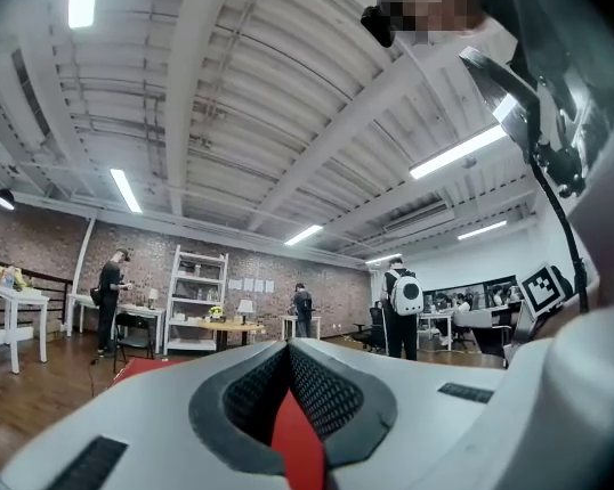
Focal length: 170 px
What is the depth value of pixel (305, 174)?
2.21 m.
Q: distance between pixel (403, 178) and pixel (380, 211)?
0.71 m.
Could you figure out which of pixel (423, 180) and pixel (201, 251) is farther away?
Pixel (201, 251).
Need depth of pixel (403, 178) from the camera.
2.61 m.
